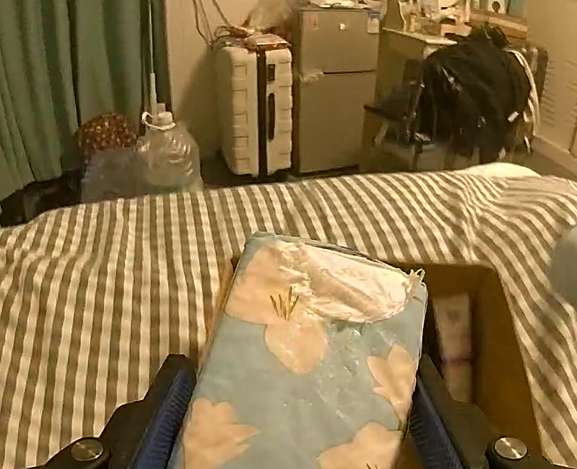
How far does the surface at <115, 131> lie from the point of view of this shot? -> 2.00 metres.
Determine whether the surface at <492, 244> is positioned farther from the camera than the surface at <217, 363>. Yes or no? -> Yes.
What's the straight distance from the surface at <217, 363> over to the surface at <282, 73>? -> 1.83 metres.
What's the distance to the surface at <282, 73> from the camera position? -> 1.78 metres.
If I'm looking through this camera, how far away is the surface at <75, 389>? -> 0.32 metres.
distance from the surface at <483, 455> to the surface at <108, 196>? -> 1.79 metres.
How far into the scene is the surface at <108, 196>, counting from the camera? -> 1.68 metres.
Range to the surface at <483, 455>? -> 0.07 metres.
